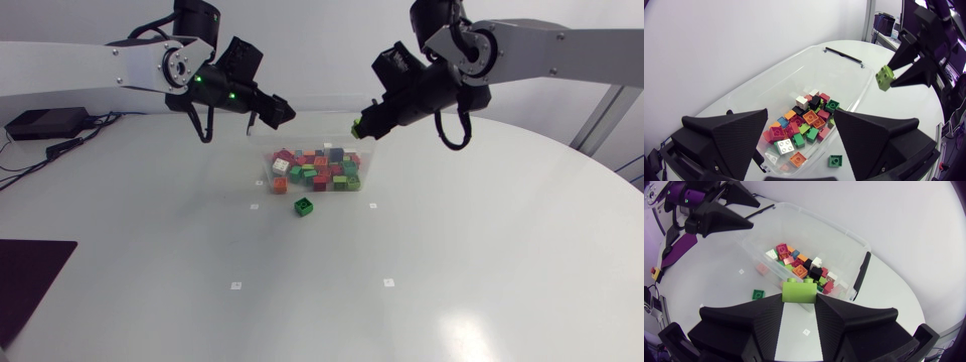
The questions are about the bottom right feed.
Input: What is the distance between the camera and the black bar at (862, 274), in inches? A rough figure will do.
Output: 7in
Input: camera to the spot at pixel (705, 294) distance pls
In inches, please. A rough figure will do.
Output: 11in
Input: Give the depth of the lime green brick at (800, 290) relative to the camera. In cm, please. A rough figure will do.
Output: 10cm
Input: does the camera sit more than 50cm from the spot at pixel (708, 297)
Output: No
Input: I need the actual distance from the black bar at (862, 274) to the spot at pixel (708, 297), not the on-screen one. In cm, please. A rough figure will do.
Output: 43cm
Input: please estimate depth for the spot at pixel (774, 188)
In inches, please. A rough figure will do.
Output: 25in
